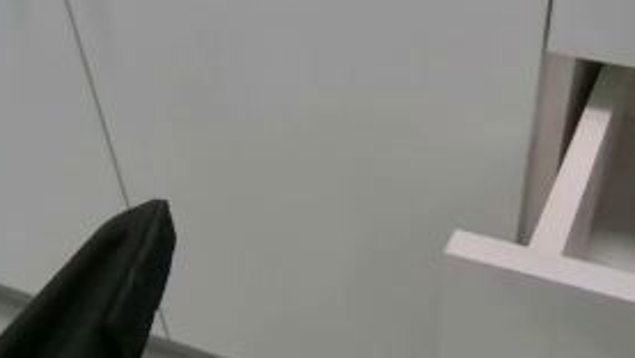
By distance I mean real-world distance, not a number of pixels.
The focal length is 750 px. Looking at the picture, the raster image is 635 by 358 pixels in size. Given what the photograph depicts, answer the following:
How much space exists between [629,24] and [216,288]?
47.4 cm

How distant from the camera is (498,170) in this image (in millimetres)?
544

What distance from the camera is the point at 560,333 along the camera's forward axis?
346 millimetres

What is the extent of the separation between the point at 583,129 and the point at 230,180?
319 mm

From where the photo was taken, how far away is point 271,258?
0.704 metres

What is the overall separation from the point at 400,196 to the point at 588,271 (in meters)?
0.275

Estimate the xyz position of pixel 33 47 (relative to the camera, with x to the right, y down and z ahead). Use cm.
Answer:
(-24.1, -11.0, 69.6)

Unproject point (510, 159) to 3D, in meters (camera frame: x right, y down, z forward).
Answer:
(0.139, -0.014, 0.534)

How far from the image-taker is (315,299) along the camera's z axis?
0.707 m

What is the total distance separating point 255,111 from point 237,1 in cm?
8.8

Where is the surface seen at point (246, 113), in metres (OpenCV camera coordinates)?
(-0.055, -0.051, 0.626)

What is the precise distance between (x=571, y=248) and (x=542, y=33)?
0.141m

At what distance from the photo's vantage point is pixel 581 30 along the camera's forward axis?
0.466 metres

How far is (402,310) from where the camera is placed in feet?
2.181

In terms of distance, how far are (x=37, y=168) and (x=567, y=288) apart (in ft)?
1.976

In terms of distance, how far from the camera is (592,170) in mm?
450

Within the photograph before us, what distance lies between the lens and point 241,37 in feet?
1.928

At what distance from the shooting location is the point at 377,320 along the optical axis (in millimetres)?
684
